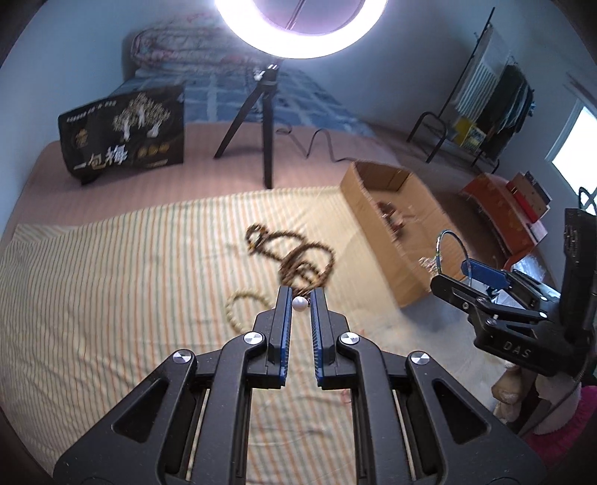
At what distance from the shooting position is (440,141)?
4.858 feet

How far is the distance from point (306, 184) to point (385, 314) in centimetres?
26.1

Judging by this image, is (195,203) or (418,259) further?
(418,259)

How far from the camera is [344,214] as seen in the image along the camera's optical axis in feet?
1.26

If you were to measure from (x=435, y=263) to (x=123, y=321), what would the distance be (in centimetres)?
47.2

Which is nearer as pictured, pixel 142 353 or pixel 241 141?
pixel 142 353

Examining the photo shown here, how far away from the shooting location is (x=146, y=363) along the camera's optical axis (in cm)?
16.7

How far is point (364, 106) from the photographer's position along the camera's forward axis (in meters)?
1.69

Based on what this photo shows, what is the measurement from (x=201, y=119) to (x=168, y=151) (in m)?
0.23

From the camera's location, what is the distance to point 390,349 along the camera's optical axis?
253 mm

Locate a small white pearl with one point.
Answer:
[299,303]

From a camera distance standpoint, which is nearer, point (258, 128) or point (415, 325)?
point (415, 325)

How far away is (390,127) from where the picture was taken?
1.91 metres

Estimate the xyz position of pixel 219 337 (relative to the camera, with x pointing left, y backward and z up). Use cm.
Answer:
(8.2, -21.2, -10.6)

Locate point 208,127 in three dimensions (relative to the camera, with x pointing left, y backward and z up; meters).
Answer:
(0.209, -0.464, 0.251)

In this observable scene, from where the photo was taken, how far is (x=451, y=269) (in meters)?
0.36

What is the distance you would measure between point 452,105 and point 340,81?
970mm

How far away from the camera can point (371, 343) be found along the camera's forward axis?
76 mm
